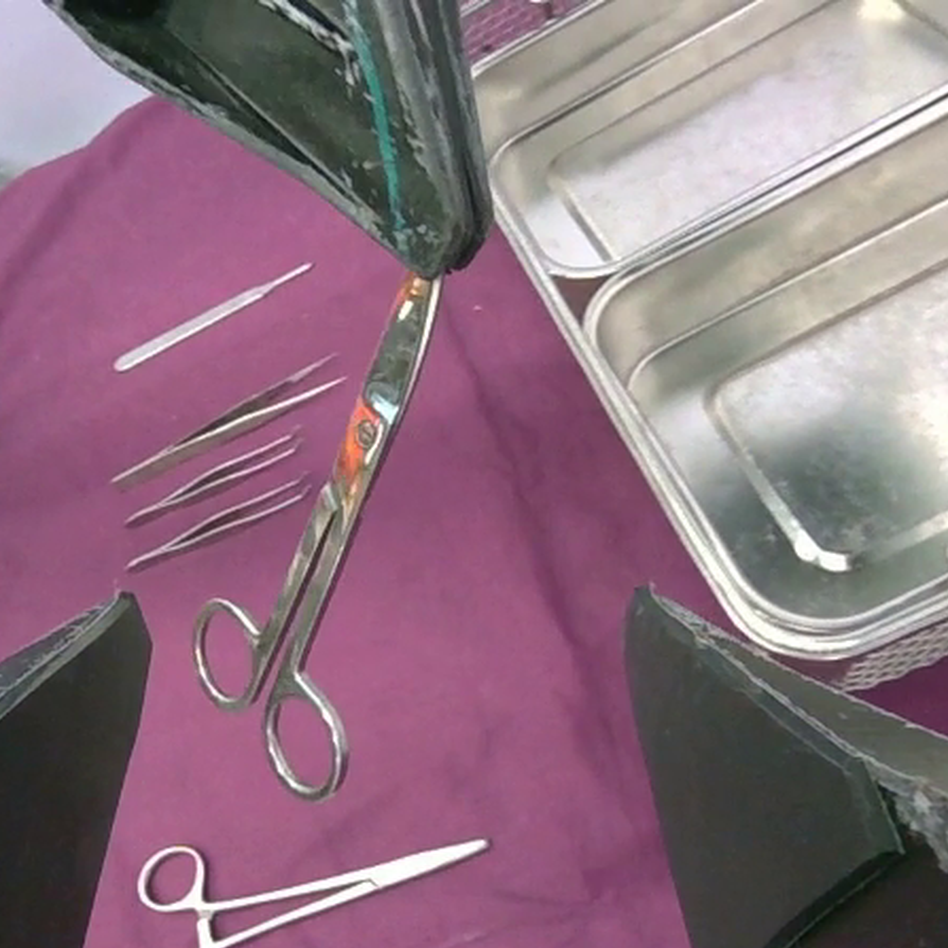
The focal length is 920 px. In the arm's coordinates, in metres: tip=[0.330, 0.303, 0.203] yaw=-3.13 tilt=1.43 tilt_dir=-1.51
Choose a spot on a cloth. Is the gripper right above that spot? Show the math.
Cloth: pixel (512, 546)
Spot straight below the gripper: (588, 833)
Gap right in the picture ≈ -0.019 m
Gap up in the picture ≈ 0.112 m
Picture right, in the arm's axes = (cos(yaw), sin(yaw)) = (cos(-3.13), sin(-3.13)) = (-1.000, -0.012)
Picture up, in the arm's axes = (-sin(yaw), cos(yaw)) = (0.012, -1.000)
Move = gap right · picture right + gap up · picture up = -0.019 · (-1.000, -0.012) + 0.112 · (0.012, -1.000) = (0.020, -0.112) m
Goal = tip + move = (0.330, 0.303) + (0.020, -0.112) = (0.350, 0.191) m
Length of the move = √(0.020² + (-0.112)²) = 0.114 m
Lined up (within 0.02 m)? 0.114 ≥ 0.02, so no
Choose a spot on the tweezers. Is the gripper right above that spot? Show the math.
Tweezers: pixel (261, 507)
Spot straight below the gripper: (588, 833)
Gap right in the picture ≈ -0.135 m
Gap up in the picture ≈ 0.156 m
Picture right, in the arm's axes = (cos(yaw), sin(yaw)) = (cos(-3.13), sin(-3.13)) = (-1.000, -0.012)
Picture up, in the arm's axes = (-sin(yaw), cos(yaw)) = (0.012, -1.000)
Move = gap right · picture right + gap up · picture up = -0.135 · (-1.000, -0.012) + 0.156 · (0.012, -1.000) = (0.137, -0.154) m
Goal = tip + move = (0.330, 0.303) + (0.137, -0.154) = (0.467, 0.149) m
Length of the move = √(0.137² + (-0.154)²) = 0.206 m
Lined up (within 0.02 m)? 0.206 ≥ 0.02, so no
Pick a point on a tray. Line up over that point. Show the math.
Tray: pixel (942, 365)
Spot straight below the gripper: (588, 833)
Gap right in the picture ≈ 0.145 m
Gap up in the picture ≈ 0.148 m
Picture right, in the arm's axes = (cos(yaw), sin(yaw)) = (cos(-3.13), sin(-3.13)) = (-1.000, -0.012)
Picture up, in the arm's axes = (-sin(yaw), cos(yaw)) = (0.012, -1.000)
Move = gap right · picture right + gap up · picture up = 0.145 · (-1.000, -0.012) + 0.148 · (0.012, -1.000) = (-0.143, -0.150) m
Goal = tip + move = (0.330, 0.303) + (-0.143, -0.150) = (0.187, 0.153) m
Length of the move = √((-0.143)² + (-0.150)²) = 0.207 m
Lined up to begin with (within 0.02 m)? 0.207 ≥ 0.02, so no
